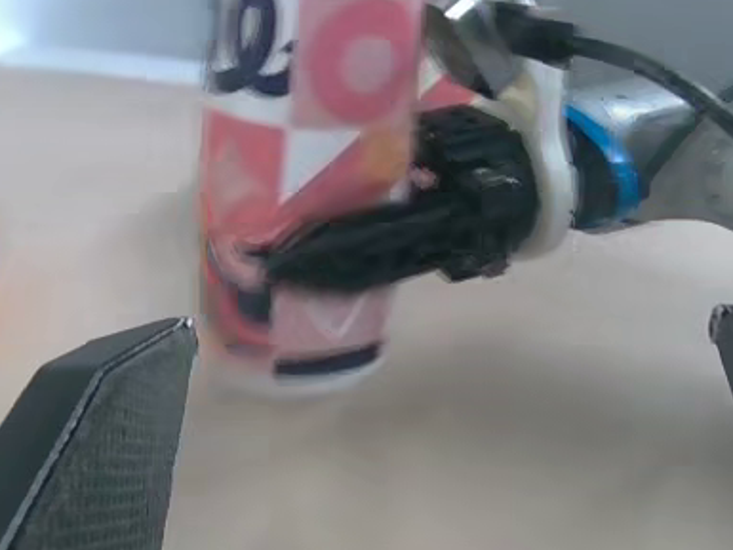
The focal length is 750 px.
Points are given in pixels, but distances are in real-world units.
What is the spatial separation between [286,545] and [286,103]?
0.451 feet

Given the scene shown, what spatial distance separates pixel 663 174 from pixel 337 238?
0.447 feet

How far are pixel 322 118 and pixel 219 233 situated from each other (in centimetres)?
5.1

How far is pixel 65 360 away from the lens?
3.08 inches

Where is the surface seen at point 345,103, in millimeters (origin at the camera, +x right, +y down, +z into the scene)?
(-6, -50, 221)

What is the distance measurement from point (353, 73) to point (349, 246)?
0.172 feet

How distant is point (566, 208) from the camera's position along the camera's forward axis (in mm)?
268

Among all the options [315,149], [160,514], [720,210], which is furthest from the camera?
[720,210]

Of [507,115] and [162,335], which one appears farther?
[507,115]

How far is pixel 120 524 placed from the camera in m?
0.074

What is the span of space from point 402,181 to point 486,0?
2.43 inches

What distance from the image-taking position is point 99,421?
0.071 m

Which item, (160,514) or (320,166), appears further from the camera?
(320,166)

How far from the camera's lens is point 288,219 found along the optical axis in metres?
0.234

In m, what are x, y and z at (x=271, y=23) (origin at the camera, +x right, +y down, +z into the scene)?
(-0.026, -0.069, 0.211)

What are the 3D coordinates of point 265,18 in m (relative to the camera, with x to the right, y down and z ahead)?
(-0.028, -0.070, 0.210)

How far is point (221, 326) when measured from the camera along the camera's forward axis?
0.830 feet

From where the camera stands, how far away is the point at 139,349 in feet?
0.274

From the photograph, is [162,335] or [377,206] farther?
[377,206]

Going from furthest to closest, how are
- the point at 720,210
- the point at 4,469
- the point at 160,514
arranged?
the point at 720,210
the point at 160,514
the point at 4,469

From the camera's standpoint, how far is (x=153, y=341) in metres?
0.087

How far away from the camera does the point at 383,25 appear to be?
0.215 meters

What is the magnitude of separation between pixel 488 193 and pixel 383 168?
4.0cm
